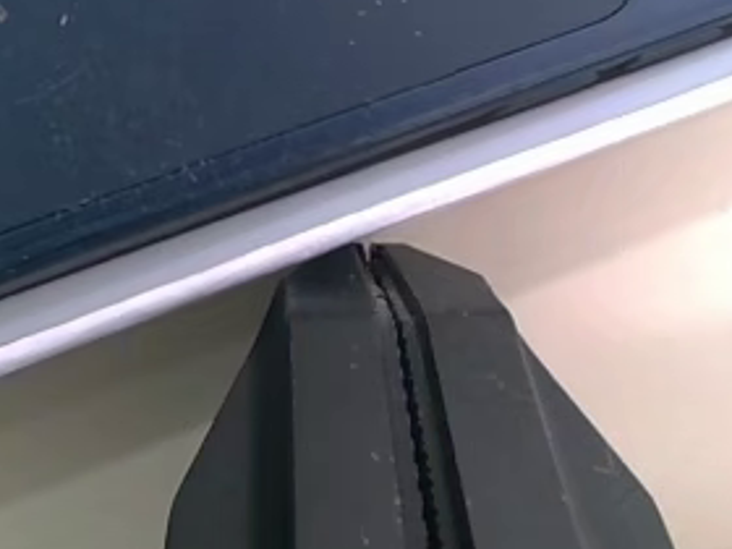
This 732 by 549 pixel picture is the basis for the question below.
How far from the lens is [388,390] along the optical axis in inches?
2.93

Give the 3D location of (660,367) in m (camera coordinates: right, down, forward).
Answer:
(0.032, 0.010, 0.117)

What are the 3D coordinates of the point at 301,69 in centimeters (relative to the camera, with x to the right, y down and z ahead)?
(-0.5, -1.7, 8.3)

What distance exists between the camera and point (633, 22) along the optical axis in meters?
0.09

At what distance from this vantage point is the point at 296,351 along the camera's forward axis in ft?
0.25

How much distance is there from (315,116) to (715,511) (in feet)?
0.21

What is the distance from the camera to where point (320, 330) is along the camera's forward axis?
0.259 ft

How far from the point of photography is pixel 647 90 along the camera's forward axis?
9.4cm

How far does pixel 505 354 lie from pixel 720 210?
0.05m

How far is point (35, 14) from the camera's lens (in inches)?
3.13

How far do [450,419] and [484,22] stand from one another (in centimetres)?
3.5

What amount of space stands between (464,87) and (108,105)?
0.095 ft

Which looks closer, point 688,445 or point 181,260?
point 181,260

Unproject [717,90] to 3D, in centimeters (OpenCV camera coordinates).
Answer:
(3.3, -1.7, 9.8)

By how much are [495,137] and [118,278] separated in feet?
0.11

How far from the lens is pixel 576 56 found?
3.43 inches

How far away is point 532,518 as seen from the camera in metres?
0.06

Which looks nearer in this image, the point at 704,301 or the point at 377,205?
the point at 377,205

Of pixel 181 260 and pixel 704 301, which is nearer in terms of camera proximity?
pixel 181 260

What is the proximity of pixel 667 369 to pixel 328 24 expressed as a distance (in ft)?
0.19

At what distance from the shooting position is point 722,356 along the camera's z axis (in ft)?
0.39
